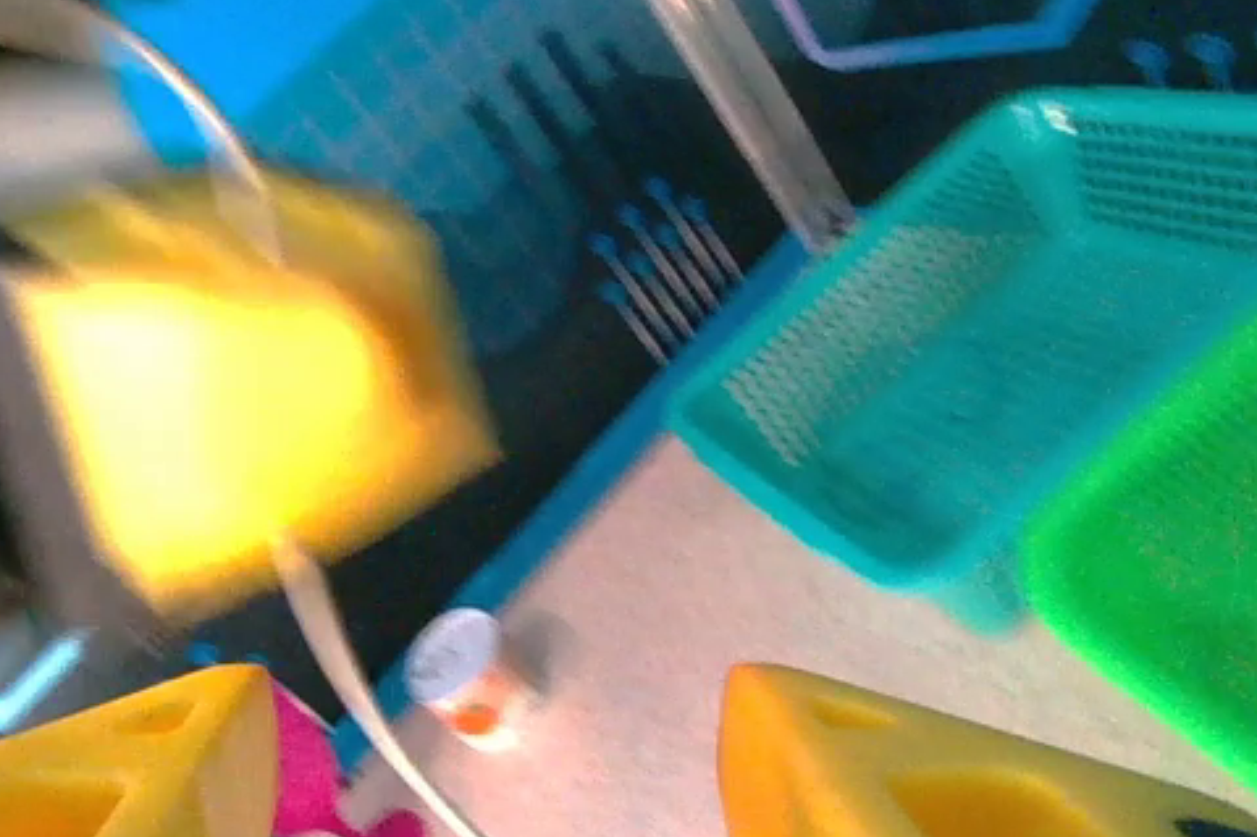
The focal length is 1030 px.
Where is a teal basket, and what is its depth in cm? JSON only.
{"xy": [906, 402], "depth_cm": 69.6}
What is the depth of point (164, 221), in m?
0.135
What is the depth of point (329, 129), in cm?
76.9
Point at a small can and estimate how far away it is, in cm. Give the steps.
Location: (463, 678)
Edge pixels: (421, 632), (523, 715)
Apparent span = sqrt((523 - 421)**2 + (715 - 632)**2) = 132 px
Physical span ~ 9.4 cm
Depth = focal length * physical span / apparent span = 1030 * 9.4 / 132 = 73.3 cm
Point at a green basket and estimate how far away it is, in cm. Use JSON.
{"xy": [1174, 554], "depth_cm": 47.4}
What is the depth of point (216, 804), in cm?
7.7
